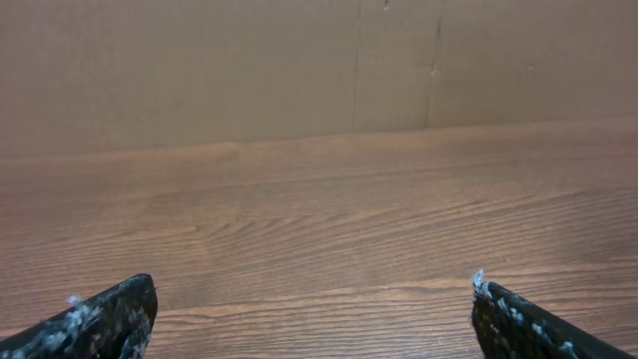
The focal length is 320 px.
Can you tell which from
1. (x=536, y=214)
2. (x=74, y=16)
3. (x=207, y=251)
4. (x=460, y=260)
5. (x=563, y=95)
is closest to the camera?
(x=460, y=260)

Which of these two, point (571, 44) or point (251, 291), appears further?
point (571, 44)

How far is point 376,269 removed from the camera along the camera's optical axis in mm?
329

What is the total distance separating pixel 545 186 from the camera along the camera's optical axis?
1.475 feet

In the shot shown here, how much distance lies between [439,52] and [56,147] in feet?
2.374

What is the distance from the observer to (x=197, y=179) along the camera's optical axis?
49.7 centimetres

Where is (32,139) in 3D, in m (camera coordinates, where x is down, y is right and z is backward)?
(-0.074, -0.521, -0.581)

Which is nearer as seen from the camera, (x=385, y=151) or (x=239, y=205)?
(x=239, y=205)

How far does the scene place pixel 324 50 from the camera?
22.05 inches

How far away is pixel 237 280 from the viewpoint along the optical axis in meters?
0.321

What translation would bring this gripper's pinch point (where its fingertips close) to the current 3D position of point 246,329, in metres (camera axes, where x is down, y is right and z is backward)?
(0.094, -0.061, -0.179)

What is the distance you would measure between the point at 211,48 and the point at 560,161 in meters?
0.598

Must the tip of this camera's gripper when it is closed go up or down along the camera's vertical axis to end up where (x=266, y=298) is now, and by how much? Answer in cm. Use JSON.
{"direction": "down", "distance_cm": 7.7}

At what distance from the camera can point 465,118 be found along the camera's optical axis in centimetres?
65.3

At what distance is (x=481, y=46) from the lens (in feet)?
1.926

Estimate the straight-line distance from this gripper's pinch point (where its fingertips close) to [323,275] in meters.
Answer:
0.237

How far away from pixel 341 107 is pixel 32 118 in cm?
54.9

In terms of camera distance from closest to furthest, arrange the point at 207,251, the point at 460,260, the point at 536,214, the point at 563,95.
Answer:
1. the point at 460,260
2. the point at 207,251
3. the point at 536,214
4. the point at 563,95

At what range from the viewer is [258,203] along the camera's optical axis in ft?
1.429

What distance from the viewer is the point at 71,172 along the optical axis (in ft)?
1.737

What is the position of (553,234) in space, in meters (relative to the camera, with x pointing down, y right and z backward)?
(0.062, 0.266, -0.365)

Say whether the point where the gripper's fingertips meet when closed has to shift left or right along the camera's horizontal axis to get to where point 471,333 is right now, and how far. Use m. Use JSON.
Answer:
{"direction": "right", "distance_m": 0.126}

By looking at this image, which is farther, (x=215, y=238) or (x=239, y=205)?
(x=239, y=205)

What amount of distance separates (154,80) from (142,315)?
0.564 m

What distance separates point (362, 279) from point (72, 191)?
446 millimetres

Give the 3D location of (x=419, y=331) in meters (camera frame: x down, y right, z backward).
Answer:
(0.126, 0.083, -0.268)

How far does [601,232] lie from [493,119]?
1.154 feet
